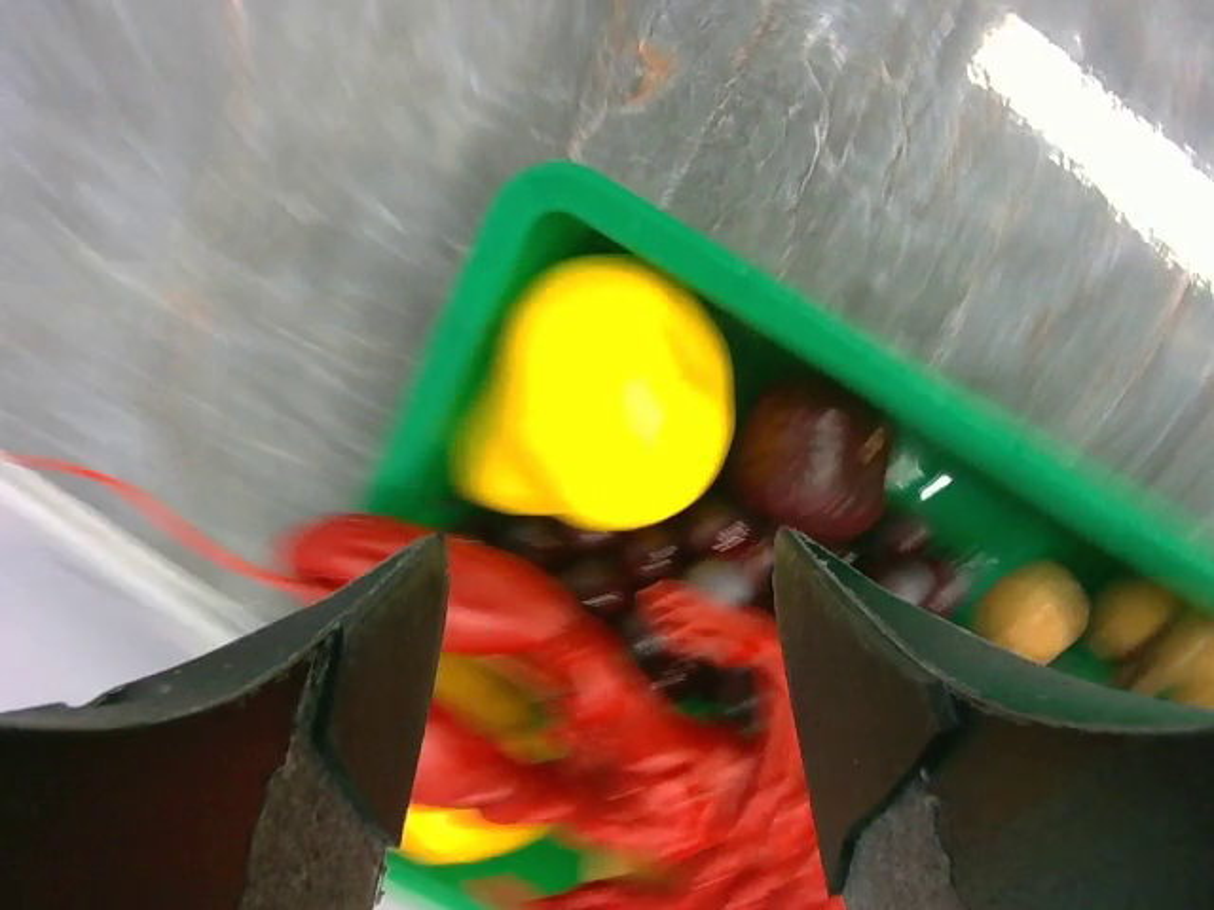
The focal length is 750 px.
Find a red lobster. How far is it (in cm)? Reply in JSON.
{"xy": [570, 780], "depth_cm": 21.5}
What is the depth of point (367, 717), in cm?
10.1
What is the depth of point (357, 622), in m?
0.098
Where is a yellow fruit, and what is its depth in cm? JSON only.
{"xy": [607, 387], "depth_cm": 18.5}
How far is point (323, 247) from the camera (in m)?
0.252
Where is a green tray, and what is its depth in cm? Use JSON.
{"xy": [570, 192], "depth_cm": 17.8}
